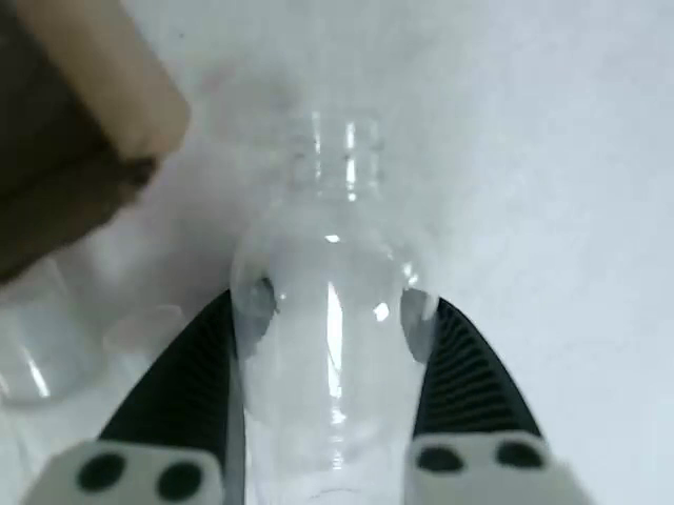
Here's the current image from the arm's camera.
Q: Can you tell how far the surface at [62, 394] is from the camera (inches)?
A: Roughly 5.2 in.
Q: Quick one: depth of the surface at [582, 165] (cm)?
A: Its depth is about 13.1 cm.
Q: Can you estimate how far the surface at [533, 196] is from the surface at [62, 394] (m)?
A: Estimated: 0.141 m.
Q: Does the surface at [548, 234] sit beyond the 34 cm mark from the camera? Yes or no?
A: no
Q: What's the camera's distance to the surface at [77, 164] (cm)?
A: Somewhere near 11.2 cm.
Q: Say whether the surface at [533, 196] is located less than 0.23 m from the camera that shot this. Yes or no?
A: yes
